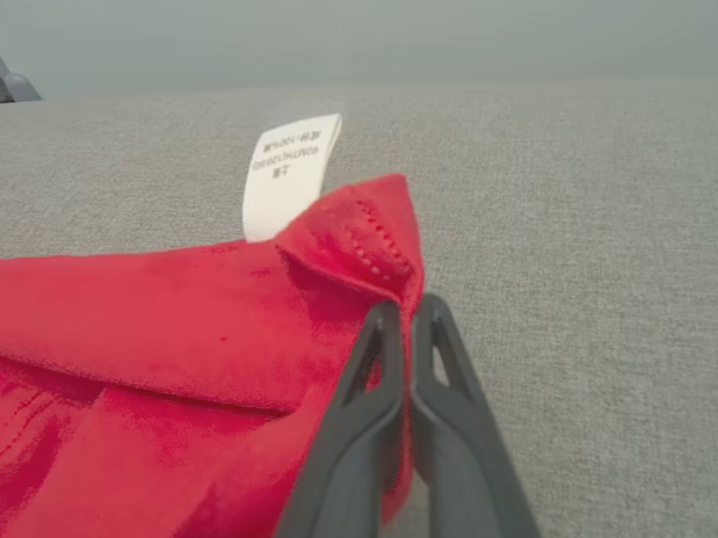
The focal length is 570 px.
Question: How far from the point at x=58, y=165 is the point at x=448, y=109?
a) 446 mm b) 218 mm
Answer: b)

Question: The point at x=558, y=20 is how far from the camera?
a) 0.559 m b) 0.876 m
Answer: a)

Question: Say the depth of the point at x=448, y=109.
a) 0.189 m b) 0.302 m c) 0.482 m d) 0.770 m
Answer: b)

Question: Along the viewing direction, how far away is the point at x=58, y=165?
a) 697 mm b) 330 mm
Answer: b)

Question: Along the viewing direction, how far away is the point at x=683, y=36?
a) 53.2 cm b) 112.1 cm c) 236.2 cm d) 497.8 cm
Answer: a)

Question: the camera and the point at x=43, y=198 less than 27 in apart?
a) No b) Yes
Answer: b)

